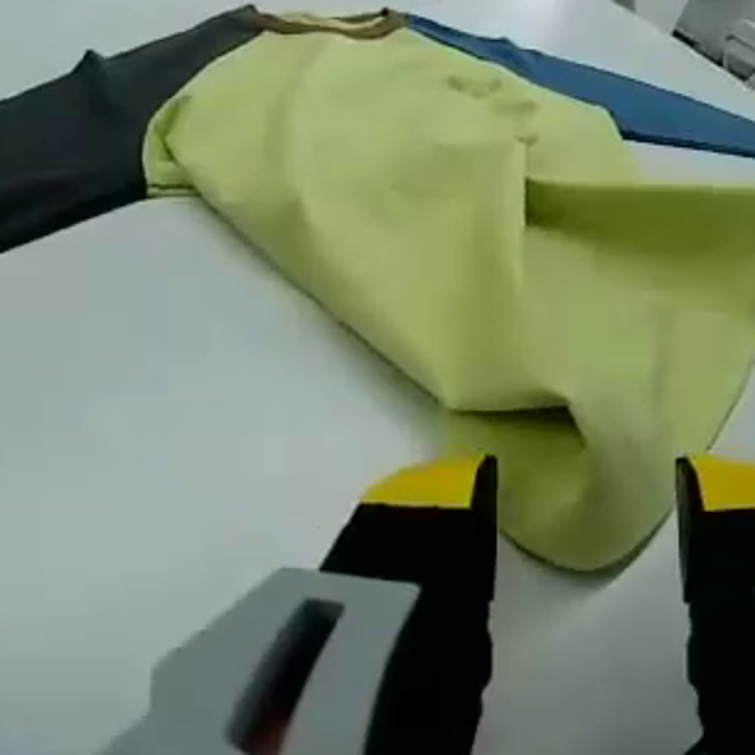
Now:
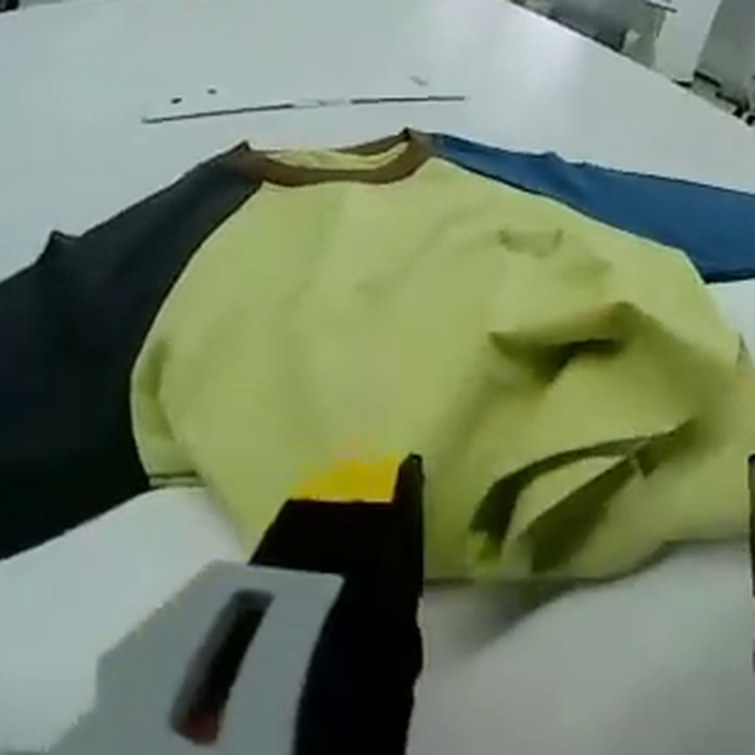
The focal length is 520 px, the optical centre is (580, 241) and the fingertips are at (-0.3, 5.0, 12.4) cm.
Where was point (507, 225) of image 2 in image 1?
[456, 73]
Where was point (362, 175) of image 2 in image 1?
[345, 32]
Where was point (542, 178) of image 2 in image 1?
[493, 52]
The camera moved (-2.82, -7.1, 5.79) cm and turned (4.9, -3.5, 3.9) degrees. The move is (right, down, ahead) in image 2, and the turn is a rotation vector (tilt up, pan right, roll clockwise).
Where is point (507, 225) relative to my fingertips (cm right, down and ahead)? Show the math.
Same point in image 1: (456, 73)
Lens distortion: too large to triangulate
Depth ≈ 29.3 cm
Right of the camera = (x - centre x) · depth / focal length = (507 - 580) · 29.3 / 520 = -4.1 cm
Down from the camera = (y - centre y) · depth / focal length = (225 - 241) · 29.3 / 520 = -0.9 cm
Offset = (right, down, depth) - fingertips = (-4.1, -0.9, 29.3) - (-0.3, 5.0, 12.4) = (-3.8, -5.9, 16.9) cm
Would the fingertips close on that exact spot? no
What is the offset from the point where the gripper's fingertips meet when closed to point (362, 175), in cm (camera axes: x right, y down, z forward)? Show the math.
Same point in image 1: (345, 32)
Lens distortion: too large to triangulate
Depth ≈ 29.1 cm
Right of the camera ≈ -13.1 cm
Down from the camera ≈ -3.9 cm
Offset = (right, down, depth) - fingertips = (-13.1, -3.9, 29.1) - (-0.3, 5.0, 12.4) = (-12.8, -8.9, 16.7) cm
Would the fingertips close on that exact spot? no
